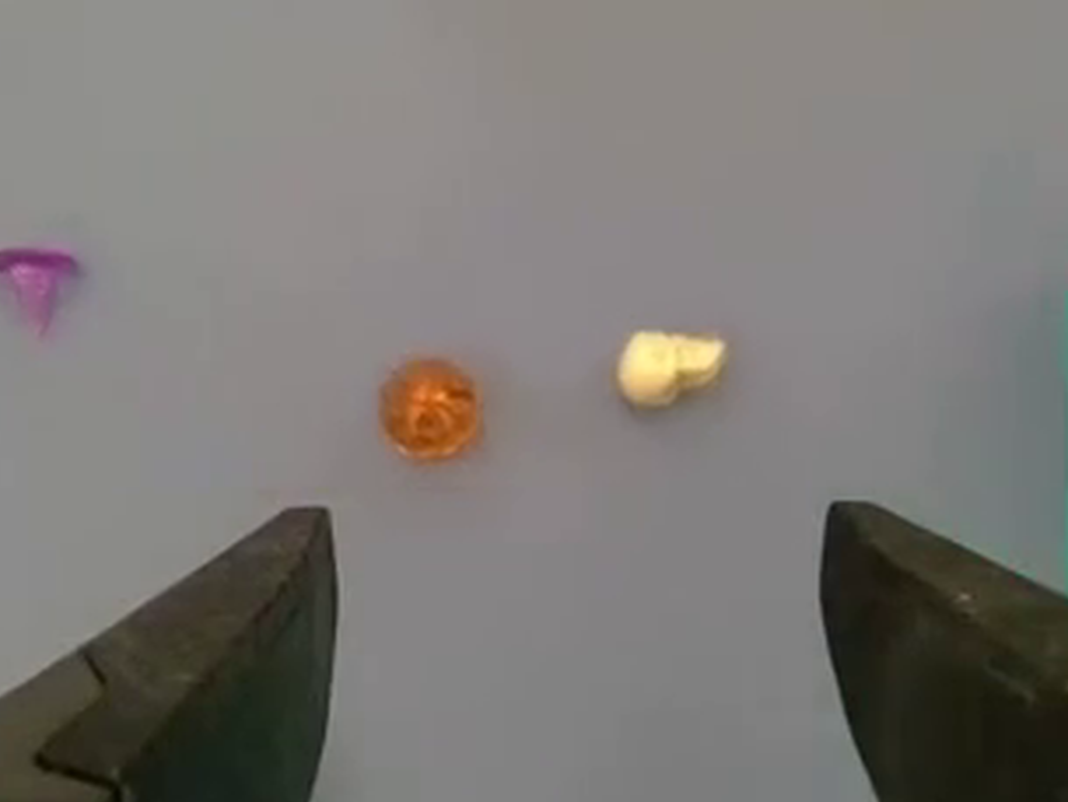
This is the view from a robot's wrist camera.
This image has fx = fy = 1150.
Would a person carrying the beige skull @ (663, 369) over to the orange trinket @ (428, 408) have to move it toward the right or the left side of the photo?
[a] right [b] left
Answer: b
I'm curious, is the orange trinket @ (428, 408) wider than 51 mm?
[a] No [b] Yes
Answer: a
